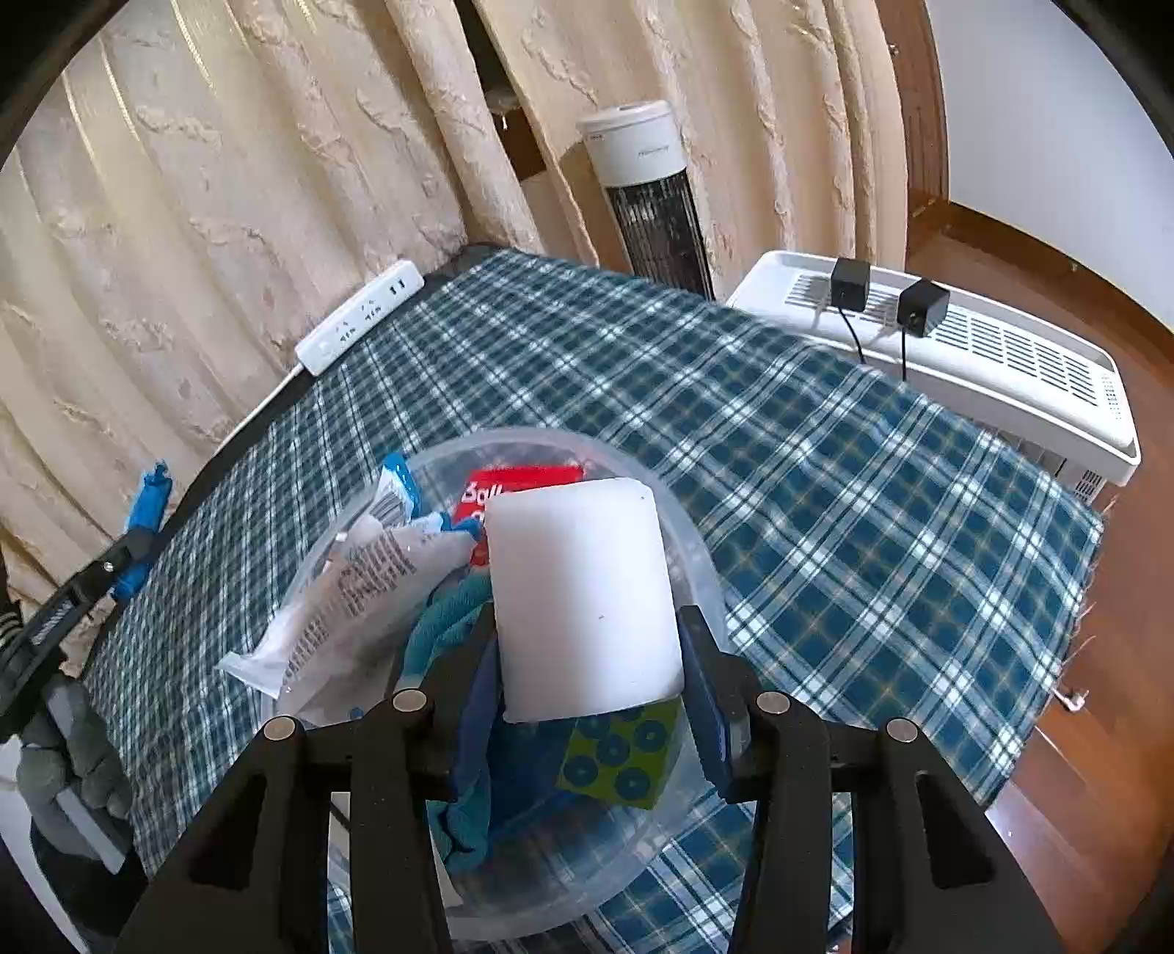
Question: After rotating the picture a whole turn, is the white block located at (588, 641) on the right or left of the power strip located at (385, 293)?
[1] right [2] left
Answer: 1

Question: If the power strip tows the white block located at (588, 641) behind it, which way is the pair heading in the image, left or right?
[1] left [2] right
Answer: 1

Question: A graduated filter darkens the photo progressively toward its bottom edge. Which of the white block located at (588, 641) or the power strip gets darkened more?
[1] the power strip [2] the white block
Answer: 2

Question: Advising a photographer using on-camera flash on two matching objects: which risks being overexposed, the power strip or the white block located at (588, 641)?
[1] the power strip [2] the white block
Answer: 2

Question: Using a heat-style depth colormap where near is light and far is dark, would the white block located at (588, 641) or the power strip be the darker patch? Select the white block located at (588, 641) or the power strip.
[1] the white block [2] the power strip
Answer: 2

